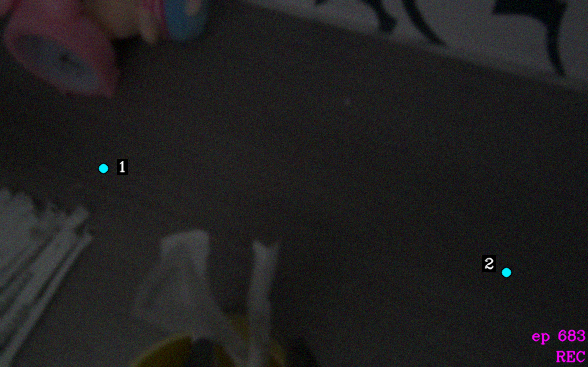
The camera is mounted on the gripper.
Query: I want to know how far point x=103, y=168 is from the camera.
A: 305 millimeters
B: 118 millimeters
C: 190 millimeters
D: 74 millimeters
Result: A
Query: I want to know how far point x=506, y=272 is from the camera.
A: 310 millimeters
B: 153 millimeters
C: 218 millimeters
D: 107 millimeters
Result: A
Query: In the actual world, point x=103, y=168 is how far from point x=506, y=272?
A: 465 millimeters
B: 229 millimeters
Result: A
